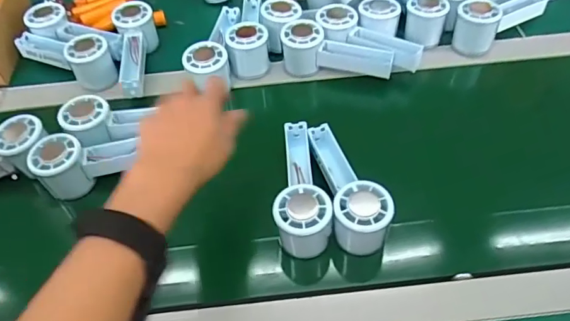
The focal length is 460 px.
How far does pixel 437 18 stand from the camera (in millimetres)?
635

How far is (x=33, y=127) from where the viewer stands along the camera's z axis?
53.2 centimetres

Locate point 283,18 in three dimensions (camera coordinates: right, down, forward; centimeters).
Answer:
(-0.2, -19.8, 63.6)

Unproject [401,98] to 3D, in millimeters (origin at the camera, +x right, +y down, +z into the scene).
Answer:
(172, -91, 674)

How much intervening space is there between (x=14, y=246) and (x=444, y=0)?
71.8cm

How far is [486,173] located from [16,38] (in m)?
1.143

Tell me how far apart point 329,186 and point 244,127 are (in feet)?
0.709

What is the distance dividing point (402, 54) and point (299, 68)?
0.139 meters

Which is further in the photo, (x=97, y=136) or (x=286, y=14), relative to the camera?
(x=286, y=14)

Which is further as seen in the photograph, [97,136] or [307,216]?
[97,136]

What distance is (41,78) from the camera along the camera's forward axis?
2.285ft

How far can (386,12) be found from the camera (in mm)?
630

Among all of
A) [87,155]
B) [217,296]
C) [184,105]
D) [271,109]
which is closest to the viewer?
[184,105]

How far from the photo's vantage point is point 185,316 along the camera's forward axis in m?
0.589

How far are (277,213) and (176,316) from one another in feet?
0.787

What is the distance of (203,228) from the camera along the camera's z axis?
2.053 ft

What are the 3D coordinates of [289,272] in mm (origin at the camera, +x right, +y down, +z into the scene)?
(5, 130, 532)

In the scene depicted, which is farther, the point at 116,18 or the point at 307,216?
the point at 116,18

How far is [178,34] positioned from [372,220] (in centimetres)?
47.3

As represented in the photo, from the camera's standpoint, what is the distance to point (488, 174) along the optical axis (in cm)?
126.5

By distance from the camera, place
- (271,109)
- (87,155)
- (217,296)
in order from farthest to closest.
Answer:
1. (271,109)
2. (217,296)
3. (87,155)

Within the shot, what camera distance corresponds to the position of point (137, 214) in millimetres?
320

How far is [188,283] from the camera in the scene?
58.8cm
